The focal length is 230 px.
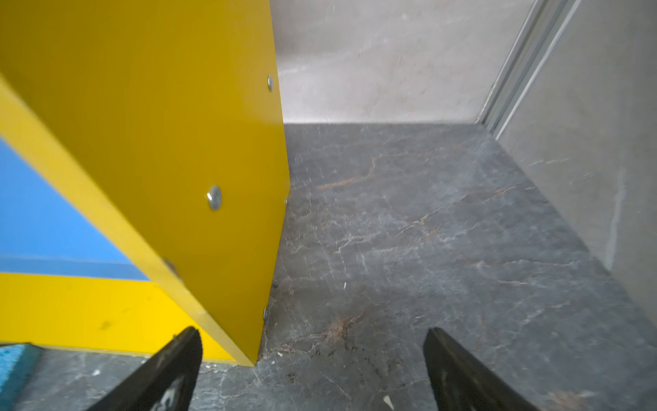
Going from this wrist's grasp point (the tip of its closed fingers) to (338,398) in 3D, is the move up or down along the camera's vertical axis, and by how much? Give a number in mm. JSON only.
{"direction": "down", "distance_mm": 80}

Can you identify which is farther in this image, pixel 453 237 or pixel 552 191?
pixel 552 191

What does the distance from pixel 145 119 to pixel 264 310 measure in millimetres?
173

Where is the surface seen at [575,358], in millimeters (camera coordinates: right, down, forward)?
(205, 111, 180)

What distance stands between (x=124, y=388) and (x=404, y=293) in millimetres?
208

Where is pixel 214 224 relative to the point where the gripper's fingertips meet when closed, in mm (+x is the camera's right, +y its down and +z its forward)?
(-45, -42, 13)

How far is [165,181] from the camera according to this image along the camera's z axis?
0.074m

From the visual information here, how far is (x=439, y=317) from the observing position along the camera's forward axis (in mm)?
201

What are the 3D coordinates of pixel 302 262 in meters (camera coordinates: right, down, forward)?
(-0.013, 0.055, 0.241)

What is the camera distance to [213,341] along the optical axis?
0.184 metres

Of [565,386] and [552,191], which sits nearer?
[565,386]

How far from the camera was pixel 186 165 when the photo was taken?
0.084 metres

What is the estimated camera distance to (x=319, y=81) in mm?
413

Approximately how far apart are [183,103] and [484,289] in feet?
0.886

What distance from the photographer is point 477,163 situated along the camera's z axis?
339mm

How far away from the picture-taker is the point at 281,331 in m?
0.197

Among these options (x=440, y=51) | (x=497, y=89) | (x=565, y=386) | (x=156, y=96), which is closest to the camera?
(x=156, y=96)

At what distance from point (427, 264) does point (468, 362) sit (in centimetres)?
17.7

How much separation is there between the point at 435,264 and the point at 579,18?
1.220 feet

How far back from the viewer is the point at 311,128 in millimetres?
421

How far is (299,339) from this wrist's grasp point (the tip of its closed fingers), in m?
0.113

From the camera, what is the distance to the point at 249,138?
14.9cm

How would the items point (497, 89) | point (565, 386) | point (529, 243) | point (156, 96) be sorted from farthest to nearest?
point (497, 89), point (529, 243), point (565, 386), point (156, 96)

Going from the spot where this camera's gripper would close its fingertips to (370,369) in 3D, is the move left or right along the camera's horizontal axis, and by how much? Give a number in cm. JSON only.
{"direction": "right", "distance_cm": 4.5}

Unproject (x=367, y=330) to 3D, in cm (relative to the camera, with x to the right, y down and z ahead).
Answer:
(4.6, 9.9, 19.6)

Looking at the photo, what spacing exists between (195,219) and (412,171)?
309mm

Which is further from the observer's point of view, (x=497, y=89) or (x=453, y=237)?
(x=497, y=89)
